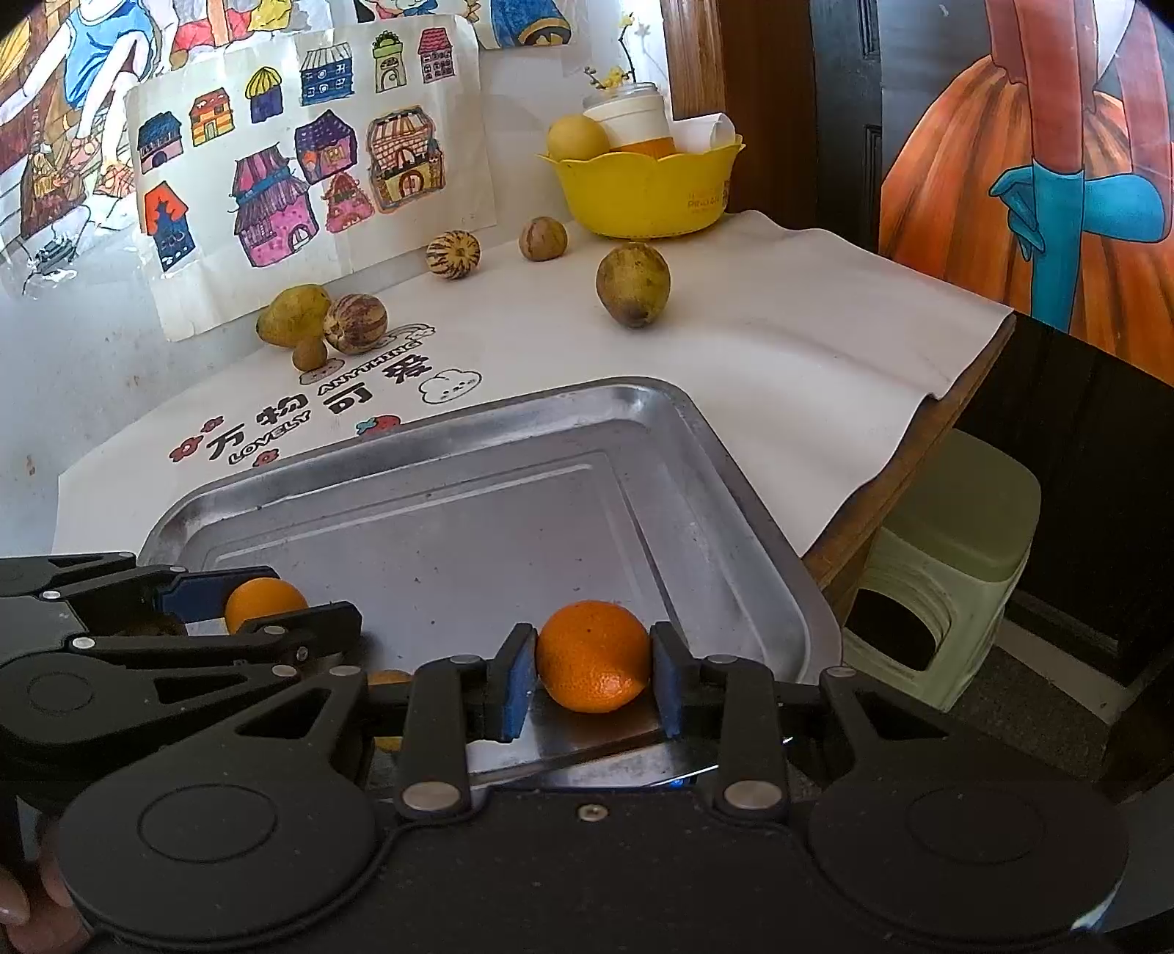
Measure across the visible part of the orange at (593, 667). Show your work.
Actual span ≈ 2.9 cm
Edges: (593, 601), (593, 712)
Apparent span = 712 − 601 = 111 px
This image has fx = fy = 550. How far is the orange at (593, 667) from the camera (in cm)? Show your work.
Depth = focal length × actual span / apparent span = 550 × 2.9 / 111 = 14.4 cm
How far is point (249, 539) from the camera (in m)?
0.247
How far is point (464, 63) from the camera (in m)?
0.417
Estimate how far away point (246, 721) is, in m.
0.066
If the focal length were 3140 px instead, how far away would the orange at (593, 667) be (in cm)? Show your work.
Depth = focal length × actual span / apparent span = 3140 × 2.9 / 111 = 82.0 cm
